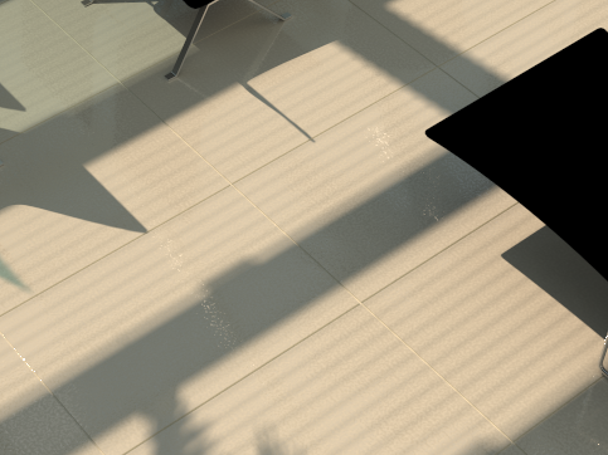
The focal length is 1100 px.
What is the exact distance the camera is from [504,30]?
17.4 ft

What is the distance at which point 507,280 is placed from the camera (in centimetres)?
427

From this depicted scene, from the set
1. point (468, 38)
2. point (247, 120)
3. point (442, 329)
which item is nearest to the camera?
point (442, 329)

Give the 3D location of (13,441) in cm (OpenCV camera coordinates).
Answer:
(-102, 74, 380)

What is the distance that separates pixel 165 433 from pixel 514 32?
260 centimetres

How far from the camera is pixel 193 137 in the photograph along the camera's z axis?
487cm

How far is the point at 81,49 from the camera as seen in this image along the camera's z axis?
17.4 feet

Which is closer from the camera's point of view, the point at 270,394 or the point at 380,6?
the point at 270,394

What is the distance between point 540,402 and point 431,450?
45 centimetres

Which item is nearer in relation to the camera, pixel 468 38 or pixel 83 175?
pixel 83 175

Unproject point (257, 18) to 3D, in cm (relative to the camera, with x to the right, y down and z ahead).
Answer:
(-21, -93, 542)

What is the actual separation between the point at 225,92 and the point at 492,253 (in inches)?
56.7

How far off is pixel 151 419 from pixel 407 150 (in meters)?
1.66

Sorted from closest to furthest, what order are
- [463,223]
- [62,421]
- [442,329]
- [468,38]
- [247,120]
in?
[62,421]
[442,329]
[463,223]
[247,120]
[468,38]

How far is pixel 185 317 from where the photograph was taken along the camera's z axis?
4.18 metres

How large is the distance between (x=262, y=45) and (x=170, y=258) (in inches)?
51.8

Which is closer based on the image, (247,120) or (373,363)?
(373,363)

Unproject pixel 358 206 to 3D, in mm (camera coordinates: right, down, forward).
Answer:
(218, -76, 4560)

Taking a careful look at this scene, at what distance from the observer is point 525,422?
150 inches

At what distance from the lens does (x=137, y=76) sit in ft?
16.9

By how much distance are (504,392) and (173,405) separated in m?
1.19

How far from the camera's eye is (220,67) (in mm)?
5180

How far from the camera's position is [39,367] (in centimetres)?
403
